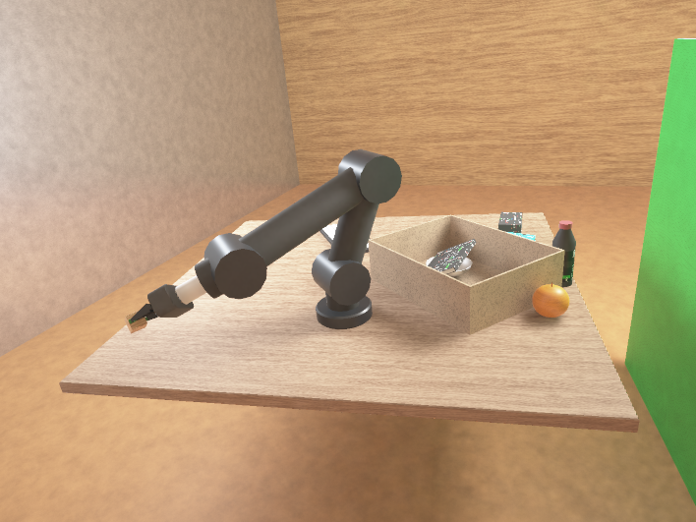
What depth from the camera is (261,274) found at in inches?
39.87

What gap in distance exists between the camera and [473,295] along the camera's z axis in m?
1.10

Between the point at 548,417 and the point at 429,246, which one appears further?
the point at 429,246

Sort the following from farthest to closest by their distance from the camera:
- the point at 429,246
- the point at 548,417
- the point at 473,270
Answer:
the point at 429,246 > the point at 473,270 > the point at 548,417

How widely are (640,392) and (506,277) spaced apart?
1092mm

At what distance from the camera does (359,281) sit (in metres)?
1.18

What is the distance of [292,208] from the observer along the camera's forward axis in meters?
1.07

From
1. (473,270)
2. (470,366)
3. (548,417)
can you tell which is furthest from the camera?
(473,270)

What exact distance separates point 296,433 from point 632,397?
1.22 metres

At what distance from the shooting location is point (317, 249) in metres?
1.72

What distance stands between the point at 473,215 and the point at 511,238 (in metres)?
0.55

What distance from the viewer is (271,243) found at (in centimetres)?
103.5

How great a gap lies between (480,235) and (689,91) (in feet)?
2.36

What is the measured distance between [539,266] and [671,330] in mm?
706

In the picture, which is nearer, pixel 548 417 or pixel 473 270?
pixel 548 417

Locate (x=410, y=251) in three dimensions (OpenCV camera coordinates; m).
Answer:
(0.184, -0.029, 1.499)

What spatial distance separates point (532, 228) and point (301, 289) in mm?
821

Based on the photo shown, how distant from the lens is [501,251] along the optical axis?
54.97 inches

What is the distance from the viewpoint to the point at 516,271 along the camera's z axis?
1.15 m

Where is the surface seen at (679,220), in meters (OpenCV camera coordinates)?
(0.983, -0.119, 1.534)

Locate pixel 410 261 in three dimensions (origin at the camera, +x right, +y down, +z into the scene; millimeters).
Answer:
(154, 0, 1259)

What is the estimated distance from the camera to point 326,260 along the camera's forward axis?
3.960 feet
